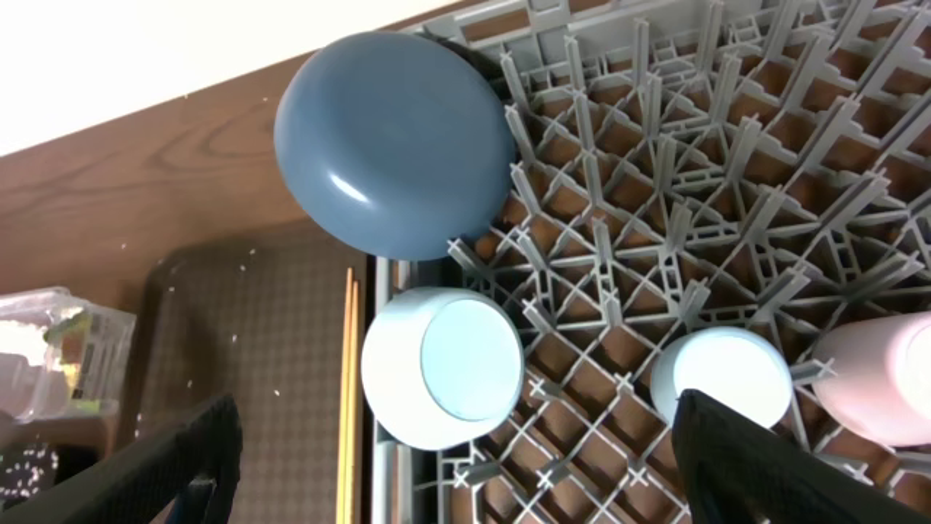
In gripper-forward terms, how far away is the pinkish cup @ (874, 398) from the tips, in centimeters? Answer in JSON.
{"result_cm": 12}

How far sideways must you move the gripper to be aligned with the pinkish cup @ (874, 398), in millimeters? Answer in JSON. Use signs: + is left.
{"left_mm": -216}

